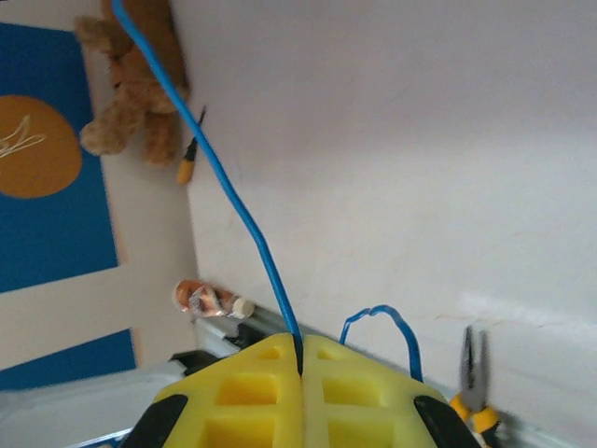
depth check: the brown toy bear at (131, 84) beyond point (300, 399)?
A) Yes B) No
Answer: A)
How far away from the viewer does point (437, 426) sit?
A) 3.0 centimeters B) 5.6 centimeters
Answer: B)
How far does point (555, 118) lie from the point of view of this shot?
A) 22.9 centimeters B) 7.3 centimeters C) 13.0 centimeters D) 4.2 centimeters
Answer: A)
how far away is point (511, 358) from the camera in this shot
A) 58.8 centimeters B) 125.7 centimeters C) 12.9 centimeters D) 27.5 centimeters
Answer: D)
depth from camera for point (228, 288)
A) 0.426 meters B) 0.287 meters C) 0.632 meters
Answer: C)
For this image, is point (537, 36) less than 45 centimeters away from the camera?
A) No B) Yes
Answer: B)
